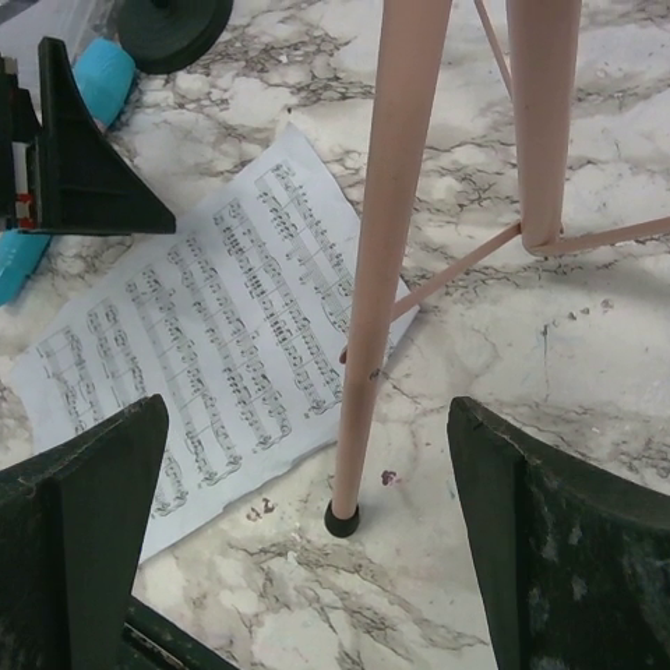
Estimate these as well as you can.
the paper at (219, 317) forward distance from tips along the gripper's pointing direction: 178 mm
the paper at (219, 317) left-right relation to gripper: Left
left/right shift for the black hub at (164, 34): Left by 126 mm
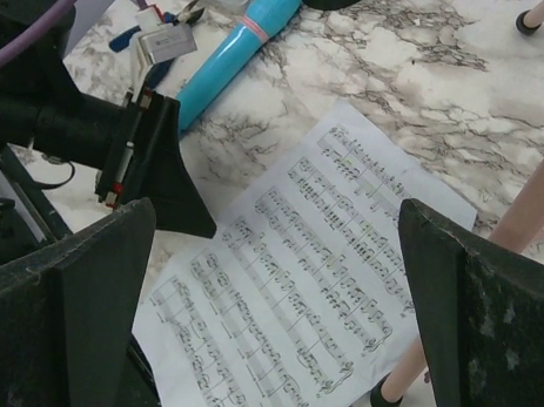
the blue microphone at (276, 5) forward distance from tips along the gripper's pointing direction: 358 mm
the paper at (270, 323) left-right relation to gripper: Left
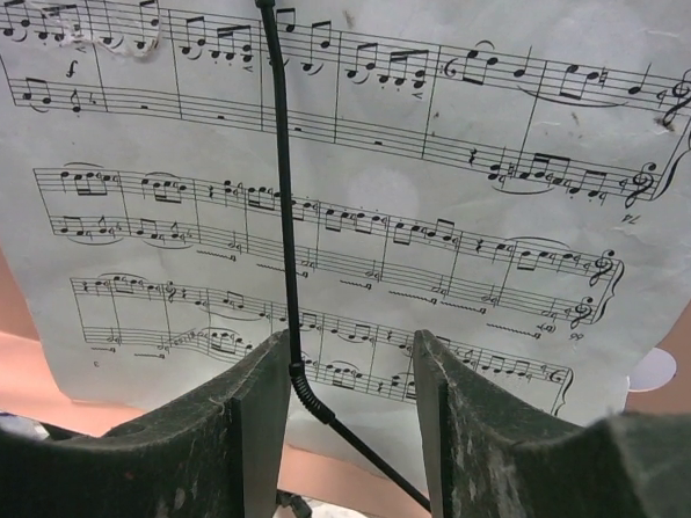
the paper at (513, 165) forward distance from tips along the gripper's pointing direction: 14 mm
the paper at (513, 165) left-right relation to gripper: Right
